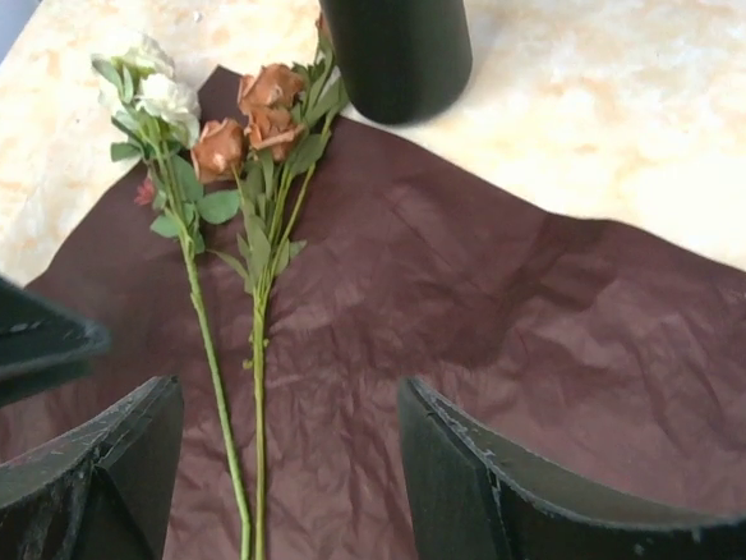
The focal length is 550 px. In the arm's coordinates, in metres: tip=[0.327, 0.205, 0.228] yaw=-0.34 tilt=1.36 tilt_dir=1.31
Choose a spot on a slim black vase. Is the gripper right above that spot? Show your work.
Slim black vase: at (403, 51)
Where the gripper would land: (417, 499)
Error right in the picture ≈ 0.031 m (measured parallel to the ground, though from here the point appears left of the landing spot)
Error up in the picture ≈ 0.277 m
Picture right, in the arm's axes = (cos(yaw), sin(yaw)) = (cos(-0.34), sin(-0.34)) = (0.943, -0.333)
Picture up, in the arm's axes = (-sin(yaw), cos(yaw)) = (0.333, 0.943)
Move = error right × picture right + error up × picture up = 0.031 × (0.943, -0.333) + 0.277 × (0.333, 0.943) = (0.121, 0.251) m
Goal = tip + move = (0.327, 0.205) + (0.121, 0.251) = (0.448, 0.456) m
Distance to move = √(0.121² + 0.251²) = 0.279 m
Lined up (within 0.02 m)? 0.279 ≥ 0.02, so no
